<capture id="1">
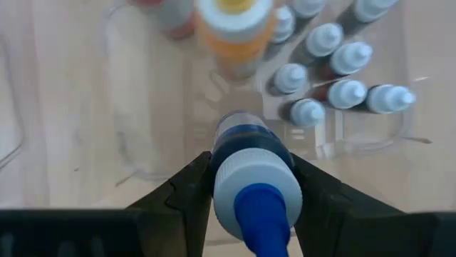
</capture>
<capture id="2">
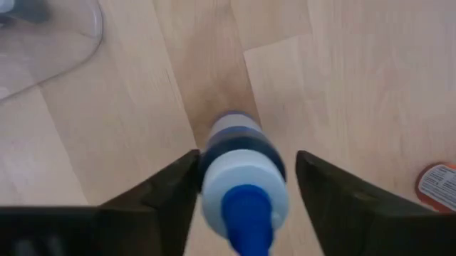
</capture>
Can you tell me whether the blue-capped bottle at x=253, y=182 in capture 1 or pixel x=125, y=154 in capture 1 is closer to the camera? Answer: the blue-capped bottle at x=253, y=182 in capture 1
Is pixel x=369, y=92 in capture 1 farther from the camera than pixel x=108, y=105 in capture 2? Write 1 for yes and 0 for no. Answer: 0
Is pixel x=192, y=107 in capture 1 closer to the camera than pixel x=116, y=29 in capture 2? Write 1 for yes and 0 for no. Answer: 0
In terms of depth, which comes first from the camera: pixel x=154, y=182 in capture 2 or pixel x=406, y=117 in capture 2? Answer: pixel x=154, y=182 in capture 2
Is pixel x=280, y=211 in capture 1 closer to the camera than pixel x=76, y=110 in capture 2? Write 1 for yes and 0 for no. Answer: 1
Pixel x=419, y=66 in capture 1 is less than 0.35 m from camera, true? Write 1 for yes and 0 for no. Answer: 1
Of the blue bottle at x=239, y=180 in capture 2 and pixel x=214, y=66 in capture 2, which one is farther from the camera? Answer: pixel x=214, y=66 in capture 2
